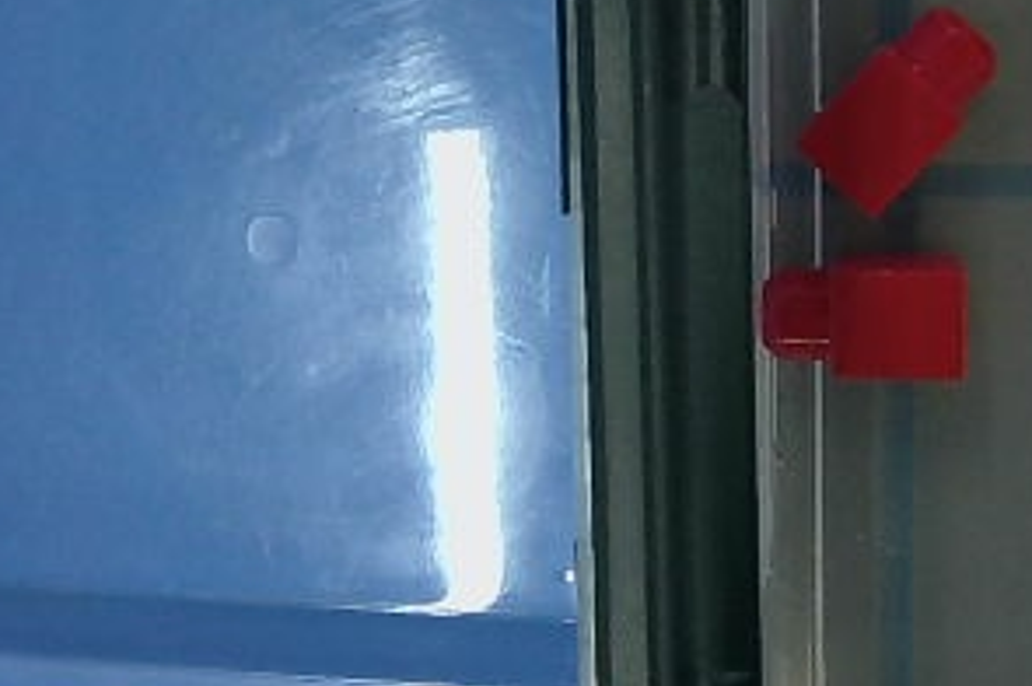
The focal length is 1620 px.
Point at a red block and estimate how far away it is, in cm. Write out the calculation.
Pixel: (879, 316)
Endpoints: (864, 260), (864, 376)
Size in the image = 376 - 260 = 116 px
Physical size ≈ 3.2 cm
Depth = focal length × physical size / size in the image = 1620 × 3.2 / 116 = 44.7 cm
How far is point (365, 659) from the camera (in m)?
0.48
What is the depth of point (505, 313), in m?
0.49
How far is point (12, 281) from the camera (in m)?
0.49
